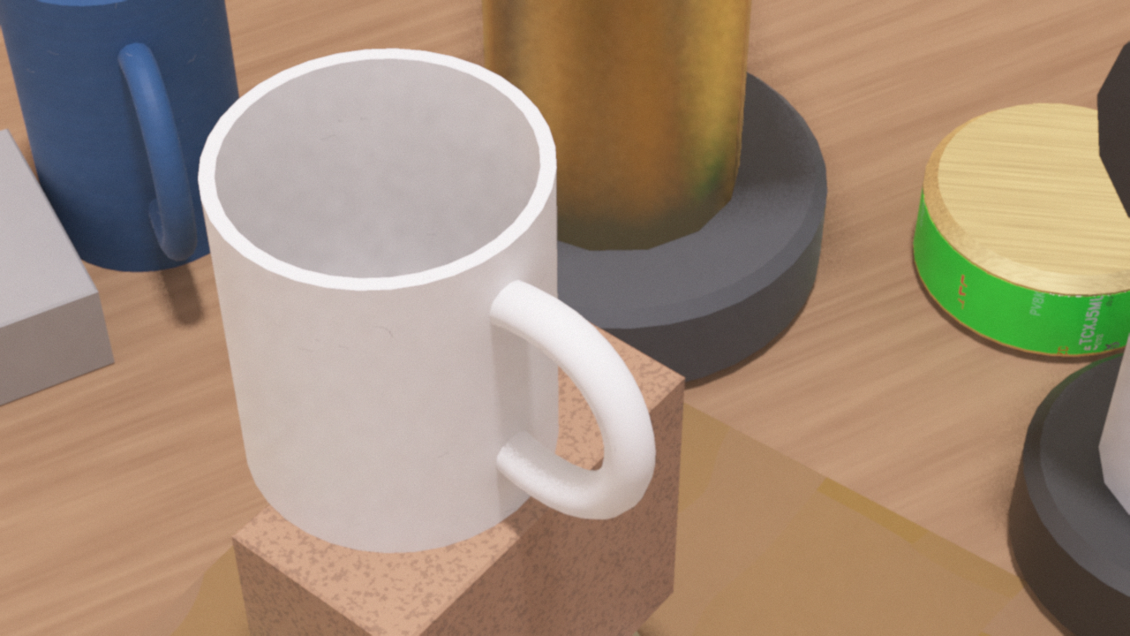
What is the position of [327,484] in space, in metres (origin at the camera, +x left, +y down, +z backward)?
(0.049, 0.034, -0.442)

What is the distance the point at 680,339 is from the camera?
62.8 centimetres

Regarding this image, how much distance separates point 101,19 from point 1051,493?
29.5cm

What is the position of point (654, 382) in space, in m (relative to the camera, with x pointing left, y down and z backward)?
(-0.020, 0.015, -0.488)

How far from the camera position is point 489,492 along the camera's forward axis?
17.76 inches

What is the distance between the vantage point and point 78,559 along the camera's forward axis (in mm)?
604

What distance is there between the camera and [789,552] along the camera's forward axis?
1.979 ft

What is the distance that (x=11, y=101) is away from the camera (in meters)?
0.74

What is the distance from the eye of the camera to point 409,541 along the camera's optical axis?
1.485ft

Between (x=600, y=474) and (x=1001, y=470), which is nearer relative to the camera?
(x=600, y=474)

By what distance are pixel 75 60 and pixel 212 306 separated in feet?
0.30

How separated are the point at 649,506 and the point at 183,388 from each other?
0.20 meters

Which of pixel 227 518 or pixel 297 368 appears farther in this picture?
pixel 227 518

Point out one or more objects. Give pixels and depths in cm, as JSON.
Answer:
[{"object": "mug", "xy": [412, 358], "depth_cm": 41.2}]

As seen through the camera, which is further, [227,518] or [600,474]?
[227,518]

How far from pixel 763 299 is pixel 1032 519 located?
107 mm

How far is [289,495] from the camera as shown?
45.4 centimetres

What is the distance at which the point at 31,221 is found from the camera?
0.65m
